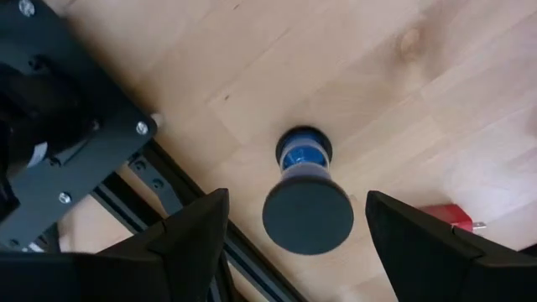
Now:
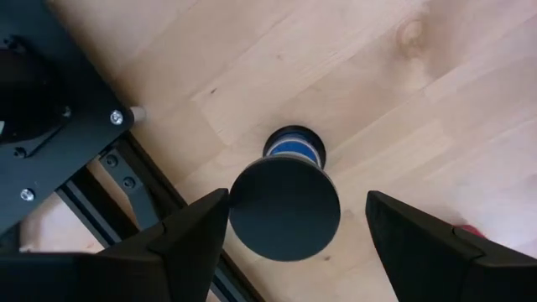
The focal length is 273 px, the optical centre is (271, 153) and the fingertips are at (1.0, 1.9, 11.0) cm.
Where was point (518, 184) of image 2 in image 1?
[499, 168]
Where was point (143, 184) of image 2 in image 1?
[169, 184]
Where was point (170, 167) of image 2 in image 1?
[191, 166]
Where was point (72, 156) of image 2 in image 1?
[102, 163]
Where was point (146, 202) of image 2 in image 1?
[174, 200]
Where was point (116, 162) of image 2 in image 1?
[144, 167]
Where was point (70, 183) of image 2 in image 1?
[103, 186]
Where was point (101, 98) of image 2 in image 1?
[125, 110]
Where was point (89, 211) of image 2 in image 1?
[123, 210]
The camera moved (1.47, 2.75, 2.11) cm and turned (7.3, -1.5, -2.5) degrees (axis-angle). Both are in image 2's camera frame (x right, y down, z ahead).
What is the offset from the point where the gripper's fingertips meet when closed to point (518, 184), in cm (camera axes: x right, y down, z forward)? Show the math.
In image 1: (499, 168)
Lens distortion: small
With the camera's turn undone = (499, 168) rotated by (-7.3, 1.5, 2.5) degrees = (514, 215)
Shift in y = 215 - 184 = 31 px
Pixels from centre = 215 - 153 = 62 px
Depth = (focal length * move down - pixels from centre * move ahead) / shift = (273 * 2.75 - 62 * 2.11) / 31 = (750.75 - 130.82) / 31 = 619.93 / 31 = 20.0 cm
Right of the camera: about 18.4 cm
Down from the camera: about 2.3 cm
From the fingertips = (right, down, depth) - fingertips = (18.4, 2.3, 20.0) - (1.0, 1.9, 11.0) = (17.4, 0.4, 9.0) cm
Would closing now pinch that exact spot? no
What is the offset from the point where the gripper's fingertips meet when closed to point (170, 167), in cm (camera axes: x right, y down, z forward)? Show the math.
In image 1: (191, 166)
Lens distortion: small
With the camera's turn undone = (191, 166) rotated by (-7.3, 1.5, 2.5) degrees = (196, 198)
Shift in y = 198 - 167 = 31 px
Pixels from centre = 198 - 153 = 45 px
Depth = (focal length * move down - pixels from centre * move ahead) / shift = (273 * 2.75 - 45 * 2.11) / 31 = (750.75 - 94.95) / 31 = 655.8 / 31 = 21.2 cm
Right of the camera = (x - centre x) * depth / focal length = (170 - 271) * 21.2 / 273 = -7.8 cm
Down from the camera = (y - centre y) * depth / focal length = (167 - 153) * 21.2 / 273 = 1.1 cm
From the fingertips = (right, down, depth) - fingertips = (-7.8, 1.1, 21.2) - (1.0, 1.9, 11.0) = (-8.8, -0.8, 10.2) cm
Would closing now pinch that exact spot? no
